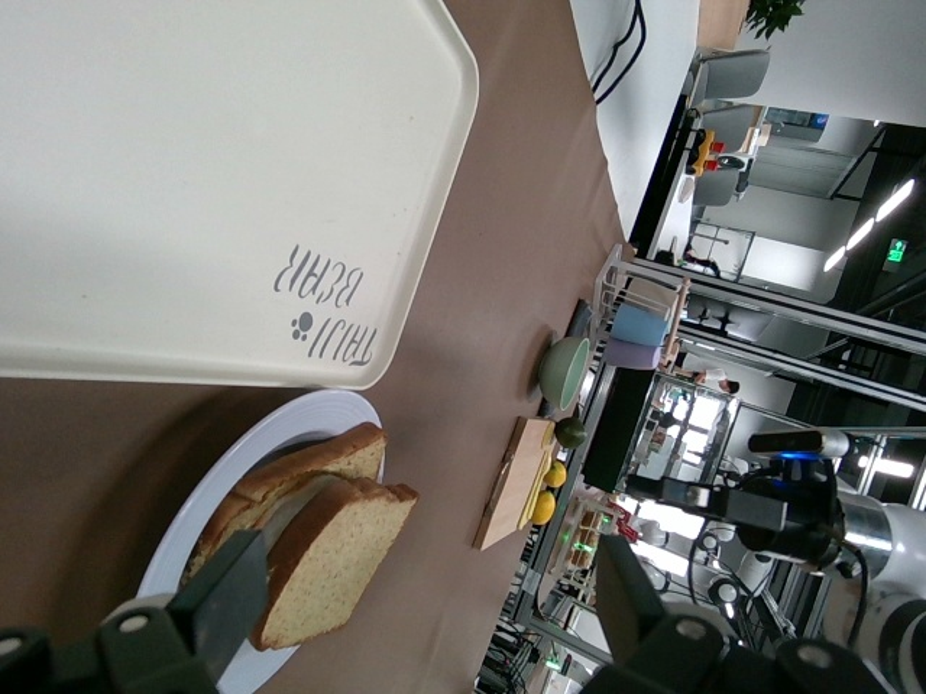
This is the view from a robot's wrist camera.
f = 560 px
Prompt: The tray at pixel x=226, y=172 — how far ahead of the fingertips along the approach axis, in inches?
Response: 4.5

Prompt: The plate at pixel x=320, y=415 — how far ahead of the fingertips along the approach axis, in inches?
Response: 7.5

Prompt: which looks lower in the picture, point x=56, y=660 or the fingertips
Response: point x=56, y=660

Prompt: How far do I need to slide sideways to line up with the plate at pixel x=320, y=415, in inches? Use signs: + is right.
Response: -3.3

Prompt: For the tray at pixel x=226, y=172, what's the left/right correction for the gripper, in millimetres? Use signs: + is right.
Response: -105

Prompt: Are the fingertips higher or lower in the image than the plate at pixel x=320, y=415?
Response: lower

